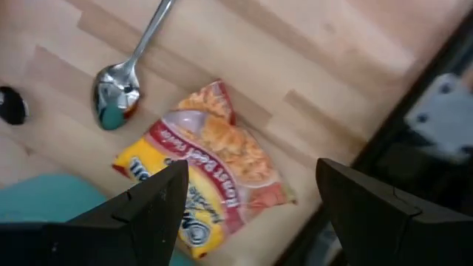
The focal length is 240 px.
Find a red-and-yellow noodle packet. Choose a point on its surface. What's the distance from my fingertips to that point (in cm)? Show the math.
Where the fingertips would meet: at (260, 174), depth ≈ 10.9 cm
Red-and-yellow noodle packet: at (237, 185), depth ≈ 19.8 cm
Forward = object depth − fingertip depth = 19.8 − 10.9 = 8.9 cm
Right of the fingertips ≈ -1.0 cm
Down from the fingertips ≈ 2.4 cm
Distance = √(forward² + right² + down²) = √(8.9² + (-1.0)² + 2.4²) = 9.3 cm
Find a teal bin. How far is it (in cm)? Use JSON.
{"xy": [52, 198], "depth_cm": 22.5}
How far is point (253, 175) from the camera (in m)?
0.201
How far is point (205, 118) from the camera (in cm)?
20.2
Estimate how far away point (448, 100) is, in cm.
20.8
